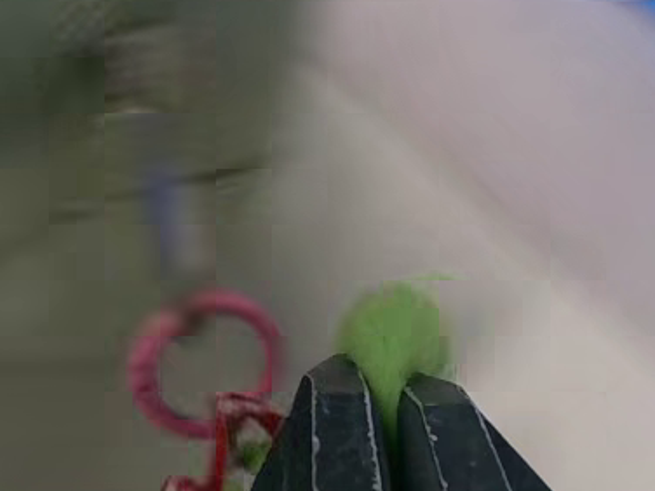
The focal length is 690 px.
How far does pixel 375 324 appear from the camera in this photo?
0.288 ft

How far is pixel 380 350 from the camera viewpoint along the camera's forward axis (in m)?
0.085

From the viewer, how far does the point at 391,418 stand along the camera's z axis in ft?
0.264

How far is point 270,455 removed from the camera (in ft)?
0.234

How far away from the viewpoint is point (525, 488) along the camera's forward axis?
0.065 meters

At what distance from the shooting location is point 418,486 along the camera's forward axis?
0.226ft
